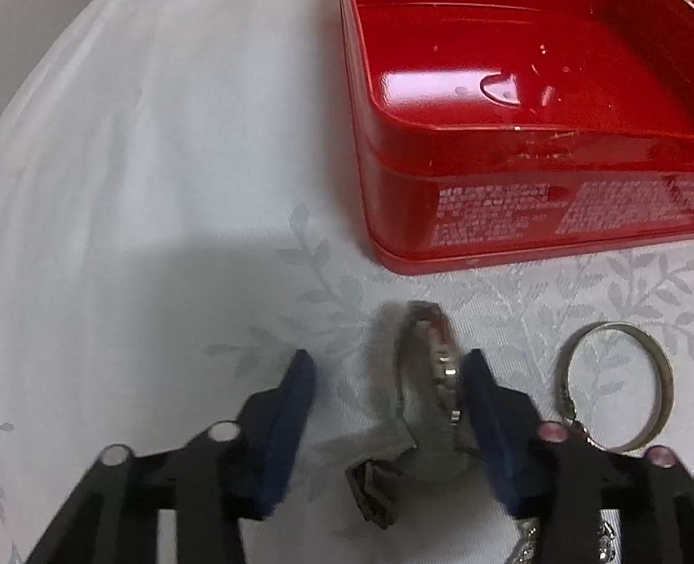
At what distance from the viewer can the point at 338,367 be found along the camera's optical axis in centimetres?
12.4

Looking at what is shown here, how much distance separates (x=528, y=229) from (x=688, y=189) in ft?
0.222

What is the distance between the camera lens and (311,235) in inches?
5.77

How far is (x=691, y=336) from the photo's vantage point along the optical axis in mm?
110

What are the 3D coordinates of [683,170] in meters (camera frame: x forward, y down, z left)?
(0.085, -0.036, -0.108)

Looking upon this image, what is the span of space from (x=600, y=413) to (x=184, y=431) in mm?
144

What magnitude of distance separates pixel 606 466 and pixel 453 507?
0.055 metres

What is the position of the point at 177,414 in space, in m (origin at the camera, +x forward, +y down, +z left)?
(0.122, 0.047, 0.061)

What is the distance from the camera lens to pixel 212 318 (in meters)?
0.136

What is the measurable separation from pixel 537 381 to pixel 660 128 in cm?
18.5

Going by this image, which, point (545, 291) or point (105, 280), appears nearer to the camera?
point (545, 291)

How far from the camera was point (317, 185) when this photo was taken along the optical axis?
0.157 meters

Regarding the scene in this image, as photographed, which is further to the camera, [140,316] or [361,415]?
[140,316]

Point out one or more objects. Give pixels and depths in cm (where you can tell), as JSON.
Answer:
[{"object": "blurred bracelet", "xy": [438, 351]}, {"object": "cloth", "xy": [138, 170], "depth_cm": 17.5}]

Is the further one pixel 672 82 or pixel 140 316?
pixel 672 82

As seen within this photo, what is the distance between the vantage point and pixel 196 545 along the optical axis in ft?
0.161

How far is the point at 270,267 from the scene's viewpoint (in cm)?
14.2

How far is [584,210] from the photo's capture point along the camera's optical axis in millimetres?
104
